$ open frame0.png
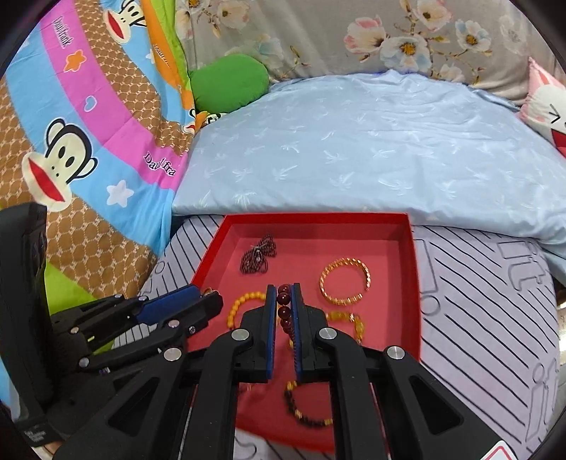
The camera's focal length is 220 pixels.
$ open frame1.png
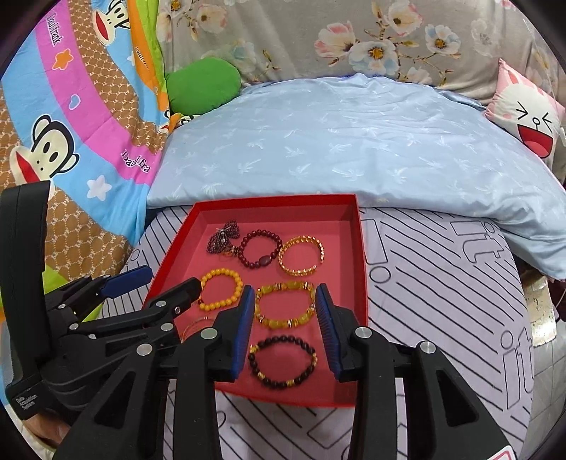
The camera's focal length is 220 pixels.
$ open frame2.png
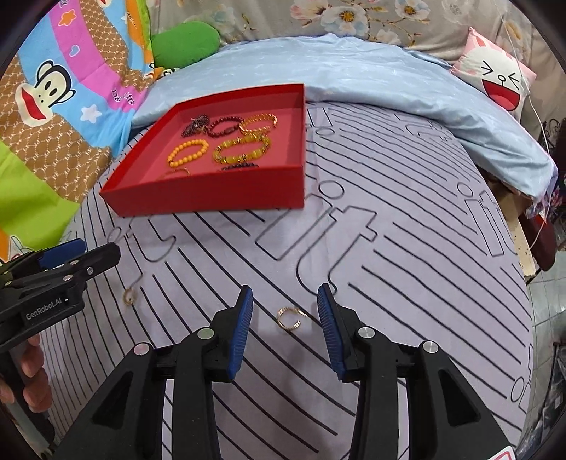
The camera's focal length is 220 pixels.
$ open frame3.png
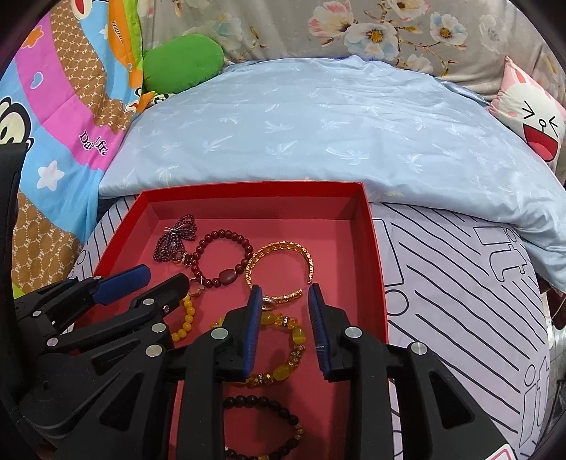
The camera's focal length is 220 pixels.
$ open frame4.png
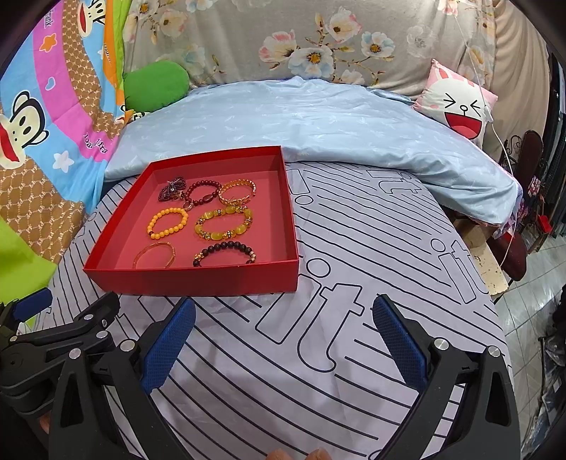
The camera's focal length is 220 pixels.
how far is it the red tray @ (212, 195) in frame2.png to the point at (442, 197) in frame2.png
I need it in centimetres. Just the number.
24.2
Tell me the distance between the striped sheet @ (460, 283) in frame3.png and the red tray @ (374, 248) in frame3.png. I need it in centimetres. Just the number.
11.5
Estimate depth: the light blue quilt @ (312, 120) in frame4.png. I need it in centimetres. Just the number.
48.5
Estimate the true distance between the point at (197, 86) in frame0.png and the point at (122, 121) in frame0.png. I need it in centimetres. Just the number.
43.6
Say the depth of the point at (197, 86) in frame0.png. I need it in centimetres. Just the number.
67.5
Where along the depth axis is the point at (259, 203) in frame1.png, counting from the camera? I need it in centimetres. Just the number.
30.4
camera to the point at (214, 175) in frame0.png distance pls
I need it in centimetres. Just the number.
40.6
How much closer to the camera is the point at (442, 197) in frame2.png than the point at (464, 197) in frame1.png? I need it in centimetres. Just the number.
6.0
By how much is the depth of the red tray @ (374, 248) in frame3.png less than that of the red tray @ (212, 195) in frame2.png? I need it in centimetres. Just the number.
5.2
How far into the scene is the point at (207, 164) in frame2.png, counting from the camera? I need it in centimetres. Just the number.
26.2
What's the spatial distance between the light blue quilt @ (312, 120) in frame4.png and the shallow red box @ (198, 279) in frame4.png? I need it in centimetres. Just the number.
46.9
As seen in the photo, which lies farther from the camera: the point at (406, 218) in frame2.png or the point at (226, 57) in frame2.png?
point at (226, 57) in frame2.png
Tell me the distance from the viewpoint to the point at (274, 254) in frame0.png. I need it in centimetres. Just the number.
29.3
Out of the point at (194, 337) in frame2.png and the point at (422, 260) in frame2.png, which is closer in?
point at (194, 337) in frame2.png
